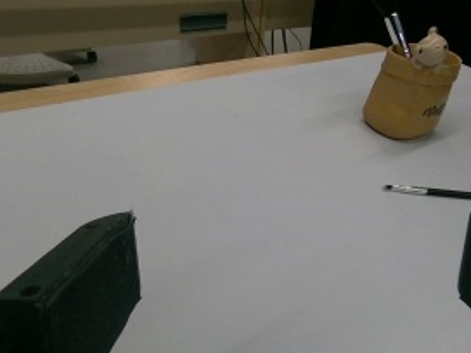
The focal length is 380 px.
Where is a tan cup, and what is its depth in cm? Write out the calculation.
Position in the image: (409, 94)
Endpoints: (378, 77), (443, 105)
Size in the image = √((443 − 378)² + (105 − 77)²) = 71 px
Real size ≈ 7.1 cm
Depth = focal length × real size ÷ size in the image = 380 × 7.1 ÷ 71 = 38.0 cm
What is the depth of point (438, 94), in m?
0.36
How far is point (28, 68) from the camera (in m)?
1.63
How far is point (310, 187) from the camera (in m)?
0.31
